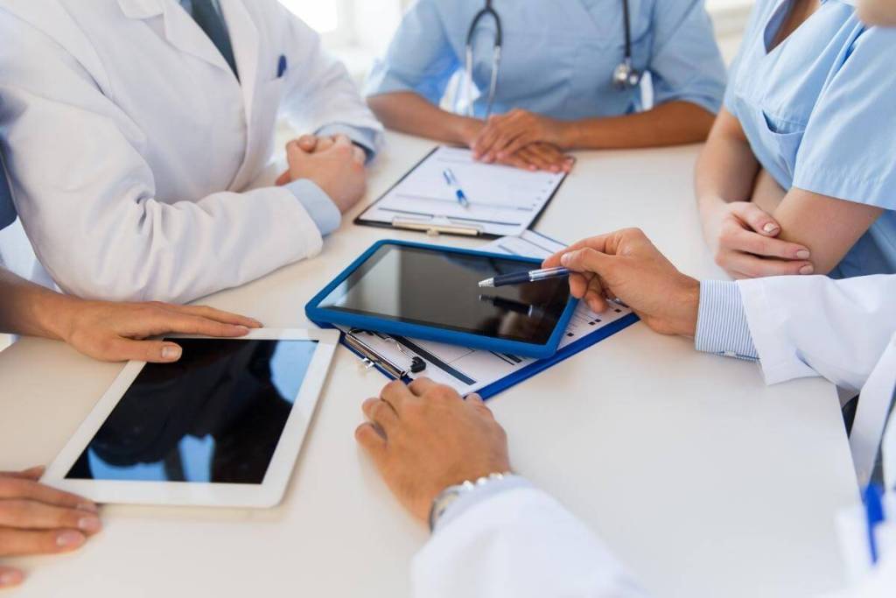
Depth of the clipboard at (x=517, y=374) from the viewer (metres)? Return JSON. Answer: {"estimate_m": 0.910}
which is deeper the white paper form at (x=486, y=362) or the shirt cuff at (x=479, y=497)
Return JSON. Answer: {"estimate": "white paper form"}
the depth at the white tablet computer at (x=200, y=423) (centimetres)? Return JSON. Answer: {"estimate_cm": 86.0}
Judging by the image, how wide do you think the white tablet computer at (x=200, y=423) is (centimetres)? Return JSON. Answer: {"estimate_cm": 15.2}
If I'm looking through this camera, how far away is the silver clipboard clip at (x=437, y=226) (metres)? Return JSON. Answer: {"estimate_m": 1.161}
